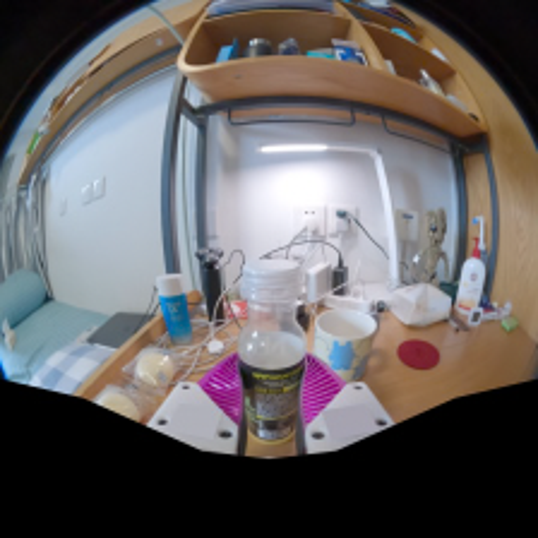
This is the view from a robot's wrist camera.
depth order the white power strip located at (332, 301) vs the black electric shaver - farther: white power strip
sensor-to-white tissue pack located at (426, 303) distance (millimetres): 355
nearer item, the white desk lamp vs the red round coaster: red round coaster
